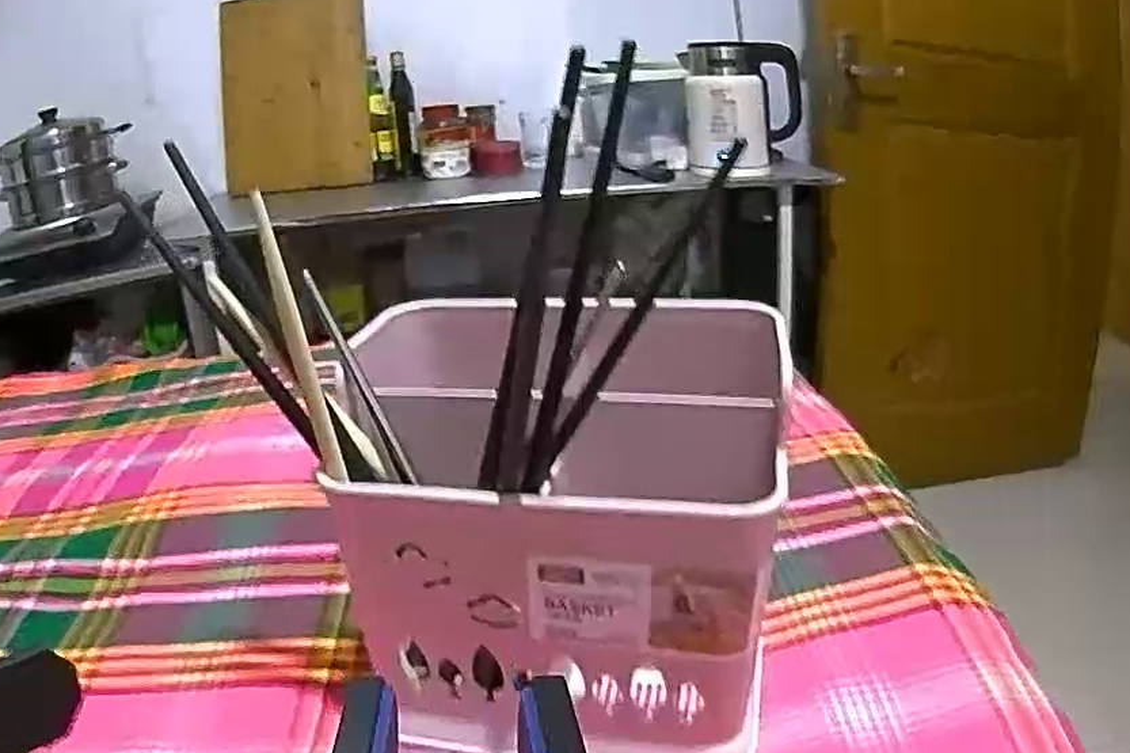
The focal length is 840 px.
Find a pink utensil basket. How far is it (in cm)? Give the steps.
Location: (626, 578)
Endpoints: (336, 526), (773, 541)
Size in pixels = sqrt((773 - 336)^2 + (541 - 526)^2) = 437 px
True size ≈ 13.6 cm
Distance from the camera = focal length * true size / size in pixels = 840 * 13.6 / 437 = 26.1 cm
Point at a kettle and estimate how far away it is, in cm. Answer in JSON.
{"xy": [723, 76], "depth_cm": 119.4}
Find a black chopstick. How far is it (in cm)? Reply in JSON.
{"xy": [512, 400], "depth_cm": 22.5}
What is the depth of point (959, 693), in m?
0.270
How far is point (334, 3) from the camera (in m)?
1.463
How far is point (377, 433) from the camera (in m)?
0.293
